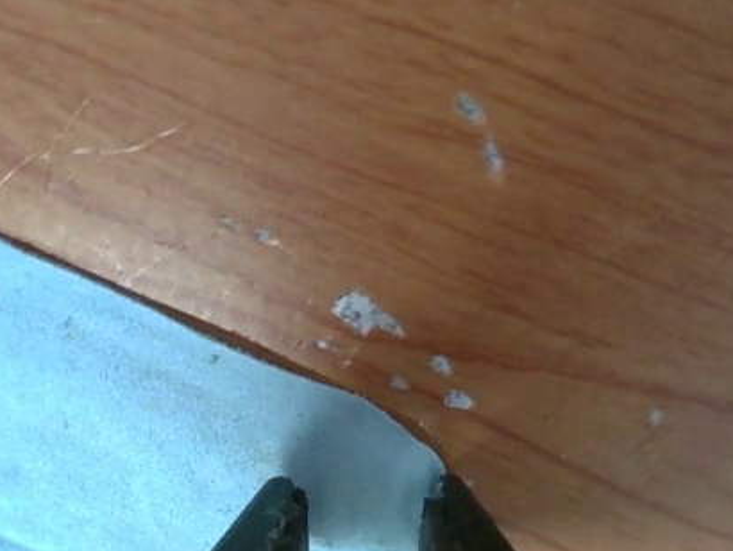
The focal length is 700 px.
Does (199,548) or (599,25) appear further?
(199,548)

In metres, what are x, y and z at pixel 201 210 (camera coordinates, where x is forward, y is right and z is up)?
(0.083, -0.020, 0.008)

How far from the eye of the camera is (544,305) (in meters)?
0.083

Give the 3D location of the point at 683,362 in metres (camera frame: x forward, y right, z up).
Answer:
(0.084, 0.038, -0.010)

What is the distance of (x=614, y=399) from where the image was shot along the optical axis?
0.284 feet

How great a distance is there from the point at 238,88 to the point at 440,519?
5.3 cm

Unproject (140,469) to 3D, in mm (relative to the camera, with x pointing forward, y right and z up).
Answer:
(99, -32, -28)

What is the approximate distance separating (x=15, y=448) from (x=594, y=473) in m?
0.081

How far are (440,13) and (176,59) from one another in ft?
0.096

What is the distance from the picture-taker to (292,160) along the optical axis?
0.260 feet

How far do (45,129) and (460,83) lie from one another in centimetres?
4.8

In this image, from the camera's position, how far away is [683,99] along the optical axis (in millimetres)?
72

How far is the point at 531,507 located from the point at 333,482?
0.088ft

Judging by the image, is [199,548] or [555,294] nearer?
[555,294]

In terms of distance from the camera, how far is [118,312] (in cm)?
9.0

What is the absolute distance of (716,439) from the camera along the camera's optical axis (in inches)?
3.43

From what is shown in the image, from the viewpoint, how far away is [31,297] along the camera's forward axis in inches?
3.56

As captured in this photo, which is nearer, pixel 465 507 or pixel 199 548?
pixel 465 507

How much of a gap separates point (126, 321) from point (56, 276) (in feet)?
0.034

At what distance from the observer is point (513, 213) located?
0.259ft

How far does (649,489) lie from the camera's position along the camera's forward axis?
9.1 centimetres
